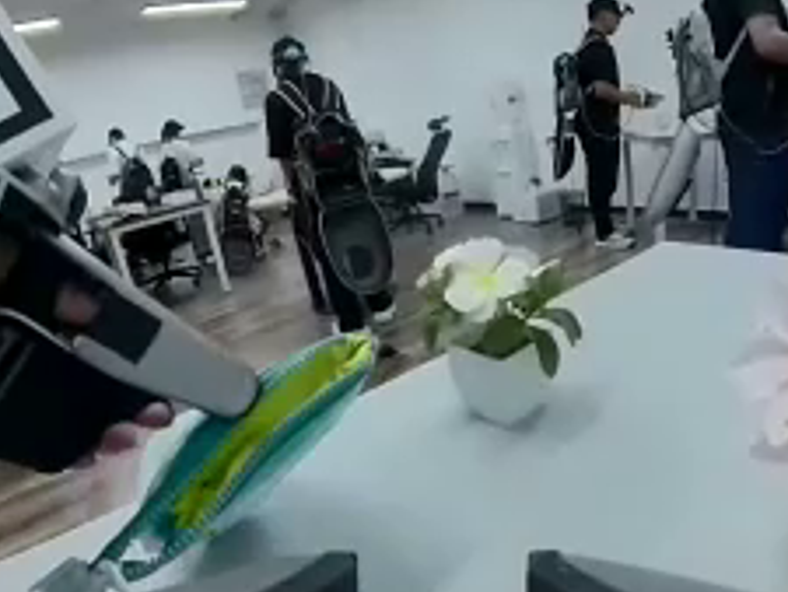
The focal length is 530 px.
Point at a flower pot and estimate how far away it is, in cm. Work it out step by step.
Position in the image: (509, 390)
Endpoints: (457, 387), (548, 387)
Size in the image = 548 - 457 = 91 px
Actual size ~ 7.4 cm
Distance = focal length * actual size / size in the image = 530 * 7.4 / 91 = 43.1 cm
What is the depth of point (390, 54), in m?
5.461
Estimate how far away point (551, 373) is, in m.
0.385
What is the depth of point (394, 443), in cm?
42.9
